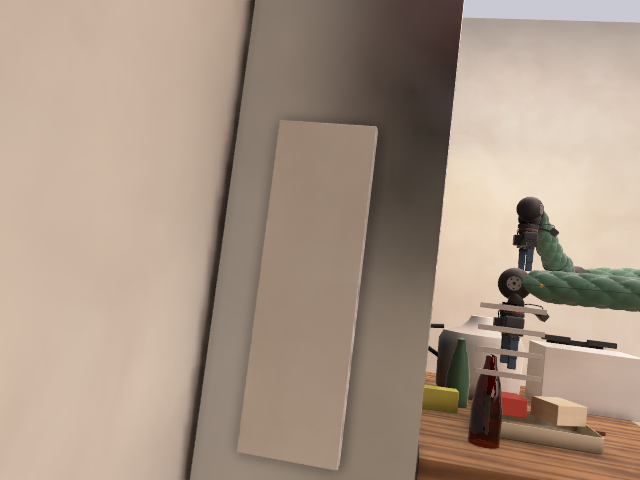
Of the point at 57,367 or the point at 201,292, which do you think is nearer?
the point at 57,367

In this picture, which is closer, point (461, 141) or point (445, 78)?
point (445, 78)

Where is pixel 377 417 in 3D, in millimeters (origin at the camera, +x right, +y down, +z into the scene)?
(100, 309, 915)

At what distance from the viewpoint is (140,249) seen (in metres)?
0.722

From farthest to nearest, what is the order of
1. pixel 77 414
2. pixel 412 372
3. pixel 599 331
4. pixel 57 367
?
pixel 599 331
pixel 412 372
pixel 77 414
pixel 57 367

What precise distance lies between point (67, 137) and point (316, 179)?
0.471 m

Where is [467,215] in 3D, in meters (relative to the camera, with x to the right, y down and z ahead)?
(1.038, -0.172, 3.697)

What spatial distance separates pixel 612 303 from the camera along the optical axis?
4.275ft

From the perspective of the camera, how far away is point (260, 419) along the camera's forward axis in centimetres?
91.9

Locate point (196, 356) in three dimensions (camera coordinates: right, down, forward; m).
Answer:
(-0.225, 0.212, 0.958)

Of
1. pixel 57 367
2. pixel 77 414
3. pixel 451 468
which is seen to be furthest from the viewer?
pixel 451 468

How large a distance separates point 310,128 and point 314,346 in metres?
0.391

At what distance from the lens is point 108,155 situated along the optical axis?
62.6 centimetres

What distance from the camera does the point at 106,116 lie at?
614mm

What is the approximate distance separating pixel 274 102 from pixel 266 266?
316mm

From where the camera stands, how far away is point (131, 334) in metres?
0.722

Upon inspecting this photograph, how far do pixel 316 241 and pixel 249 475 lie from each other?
437mm

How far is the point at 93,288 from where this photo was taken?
0.625m

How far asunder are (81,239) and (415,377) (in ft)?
1.933

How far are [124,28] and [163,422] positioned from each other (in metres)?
0.592

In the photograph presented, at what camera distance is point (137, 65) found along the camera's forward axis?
0.667 meters

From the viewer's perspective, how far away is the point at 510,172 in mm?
3676

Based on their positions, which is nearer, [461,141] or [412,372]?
[412,372]
